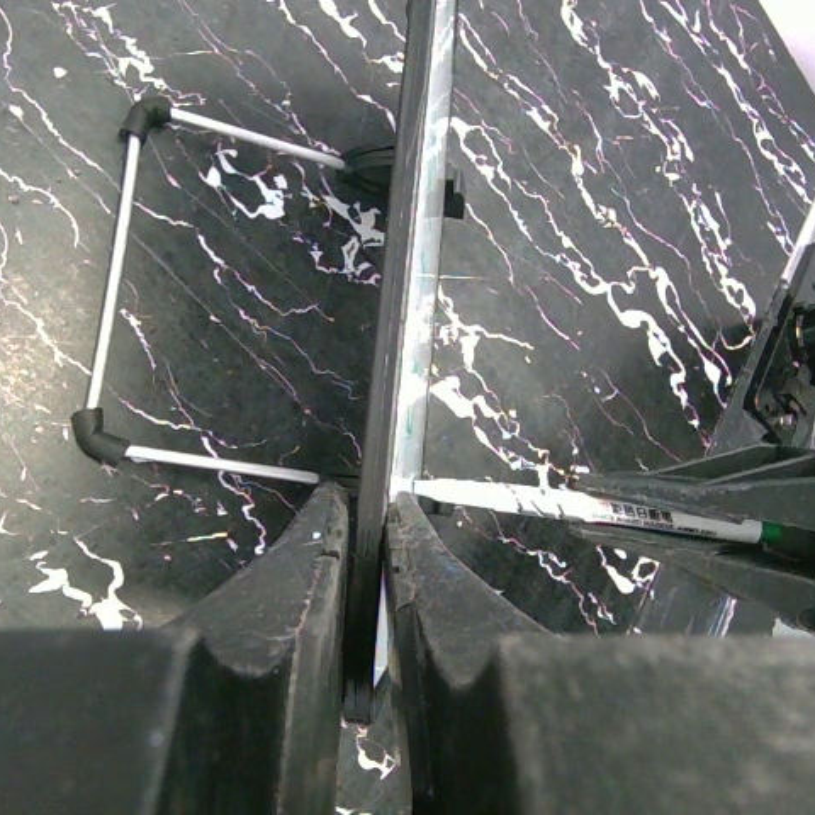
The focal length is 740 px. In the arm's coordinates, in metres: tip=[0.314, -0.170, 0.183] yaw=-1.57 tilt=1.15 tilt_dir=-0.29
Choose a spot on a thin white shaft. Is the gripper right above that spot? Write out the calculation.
Thin white shaft: at (180, 118)
Going straight down, the gripper lands at: (134, 525)
Gap right in the picture ≈ 0.008 m
Gap up in the picture ≈ 0.181 m
Picture right, in the arm's axes = (cos(yaw), sin(yaw)) = (cos(-1.57), sin(-1.57)) = (0.001, -1.000)
Picture up, in the arm's axes = (-sin(yaw), cos(yaw)) = (1.000, 0.001)
Move = gap right * picture right + gap up * picture up = 0.008 * (0.001, -1.000) + 0.181 * (1.000, 0.001) = (0.181, -0.008) m
Goal = tip + move = (0.314, -0.170) + (0.181, -0.008) = (0.495, -0.178) m
Distance to move = sqrt(0.181^2 + (-0.008)^2) = 0.181 m
Lined up (within 0.02 m)? 0.181 >= 0.02, so no
